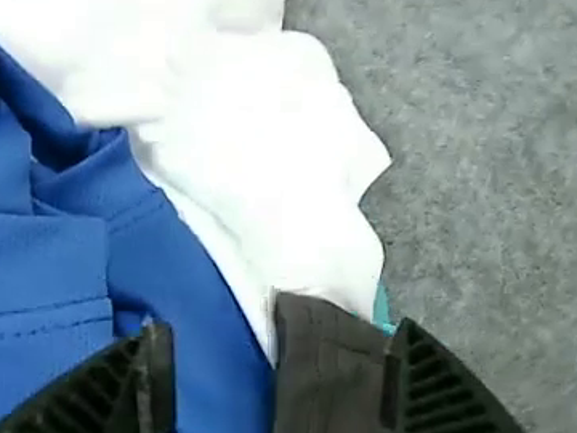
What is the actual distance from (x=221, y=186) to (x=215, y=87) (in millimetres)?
37

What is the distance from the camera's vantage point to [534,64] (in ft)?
0.930

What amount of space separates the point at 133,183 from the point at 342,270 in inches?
2.88

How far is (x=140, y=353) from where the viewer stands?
0.393 feet

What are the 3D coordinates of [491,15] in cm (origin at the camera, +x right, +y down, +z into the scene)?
(7.4, -7.4, 28.3)

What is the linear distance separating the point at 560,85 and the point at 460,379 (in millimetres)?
198

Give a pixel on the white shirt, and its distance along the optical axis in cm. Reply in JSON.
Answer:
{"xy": [218, 90], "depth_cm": 25.0}

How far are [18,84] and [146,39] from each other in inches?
1.96

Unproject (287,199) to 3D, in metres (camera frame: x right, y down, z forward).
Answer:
(0.000, -0.006, 0.242)

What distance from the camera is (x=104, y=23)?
0.793ft

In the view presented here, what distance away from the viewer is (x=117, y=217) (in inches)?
8.54

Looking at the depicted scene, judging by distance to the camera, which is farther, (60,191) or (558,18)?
(558,18)

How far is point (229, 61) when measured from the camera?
25.6 cm

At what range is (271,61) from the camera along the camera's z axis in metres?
0.260

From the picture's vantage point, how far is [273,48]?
26.1 centimetres

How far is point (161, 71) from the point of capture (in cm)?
24.5
